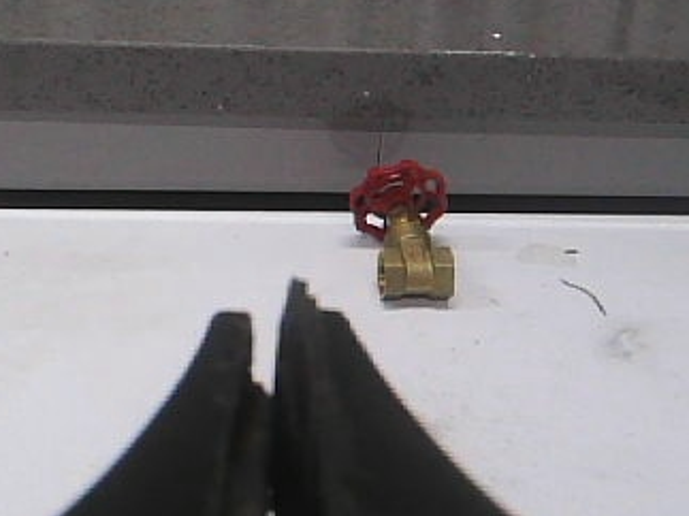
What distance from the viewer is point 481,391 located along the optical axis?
453 mm

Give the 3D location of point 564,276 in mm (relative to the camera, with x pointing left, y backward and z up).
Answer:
(-111, -544, -8)

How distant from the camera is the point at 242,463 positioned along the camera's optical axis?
96 mm

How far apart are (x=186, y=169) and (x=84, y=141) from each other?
0.191 feet

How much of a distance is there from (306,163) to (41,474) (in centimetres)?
25.3

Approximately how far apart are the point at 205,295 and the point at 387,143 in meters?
0.145

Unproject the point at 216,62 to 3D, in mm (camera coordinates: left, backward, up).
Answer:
(67, -540, 102)

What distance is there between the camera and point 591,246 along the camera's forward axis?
22.63 inches

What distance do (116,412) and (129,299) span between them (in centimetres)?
8.4

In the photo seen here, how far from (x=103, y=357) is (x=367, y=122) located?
0.205 metres

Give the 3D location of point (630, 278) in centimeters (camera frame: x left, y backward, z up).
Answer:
(-14.5, -54.7, -0.9)

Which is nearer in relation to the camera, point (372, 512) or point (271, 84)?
point (372, 512)

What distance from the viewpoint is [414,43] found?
56.0cm

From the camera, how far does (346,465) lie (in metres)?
0.087

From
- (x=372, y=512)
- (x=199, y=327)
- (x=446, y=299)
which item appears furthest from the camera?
(x=446, y=299)

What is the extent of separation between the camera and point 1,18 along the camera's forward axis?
552 millimetres

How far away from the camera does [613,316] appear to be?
0.512 meters

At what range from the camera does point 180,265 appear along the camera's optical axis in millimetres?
523

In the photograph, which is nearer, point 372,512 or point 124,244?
point 372,512

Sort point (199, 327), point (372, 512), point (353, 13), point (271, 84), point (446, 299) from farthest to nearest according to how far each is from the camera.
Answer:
point (353, 13), point (271, 84), point (446, 299), point (199, 327), point (372, 512)

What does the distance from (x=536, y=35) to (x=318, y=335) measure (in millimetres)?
509

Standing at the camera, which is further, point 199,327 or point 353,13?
point 353,13

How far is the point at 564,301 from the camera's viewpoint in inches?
20.59
